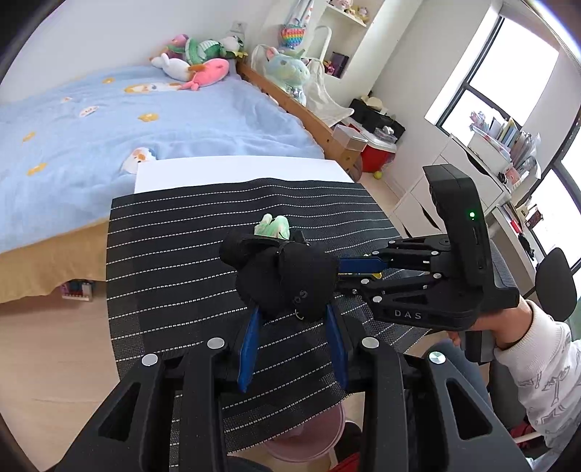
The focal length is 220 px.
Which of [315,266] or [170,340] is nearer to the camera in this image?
[315,266]

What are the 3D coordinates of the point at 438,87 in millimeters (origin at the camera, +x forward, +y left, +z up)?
(1084, -1065, 1100)

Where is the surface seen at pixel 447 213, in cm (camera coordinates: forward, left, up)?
(10.8, -9.2, 1.5)

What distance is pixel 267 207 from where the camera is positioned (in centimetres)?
29.2

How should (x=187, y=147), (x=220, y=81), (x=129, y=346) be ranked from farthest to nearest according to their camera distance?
(x=220, y=81) → (x=187, y=147) → (x=129, y=346)

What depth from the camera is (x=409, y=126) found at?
1390 mm

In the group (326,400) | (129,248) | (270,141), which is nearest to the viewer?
(326,400)

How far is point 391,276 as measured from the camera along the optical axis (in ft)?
0.95

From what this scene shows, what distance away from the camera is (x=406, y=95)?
1313mm

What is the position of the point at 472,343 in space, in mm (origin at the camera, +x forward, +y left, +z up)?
(146, -178, -102)

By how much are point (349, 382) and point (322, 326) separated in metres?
0.16

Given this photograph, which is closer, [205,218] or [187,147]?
[205,218]

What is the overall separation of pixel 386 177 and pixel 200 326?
180.7cm

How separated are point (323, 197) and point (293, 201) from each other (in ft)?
0.20

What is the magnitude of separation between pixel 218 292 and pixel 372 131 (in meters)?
1.58

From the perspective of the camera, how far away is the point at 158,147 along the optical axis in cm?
39.3

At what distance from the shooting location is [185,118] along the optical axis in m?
0.55

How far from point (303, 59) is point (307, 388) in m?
1.35

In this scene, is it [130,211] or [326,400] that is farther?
[130,211]

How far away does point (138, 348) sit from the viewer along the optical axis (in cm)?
14.0

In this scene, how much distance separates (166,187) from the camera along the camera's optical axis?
0.861 feet

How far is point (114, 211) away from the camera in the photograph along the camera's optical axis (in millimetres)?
211

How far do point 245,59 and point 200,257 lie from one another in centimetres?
127.9
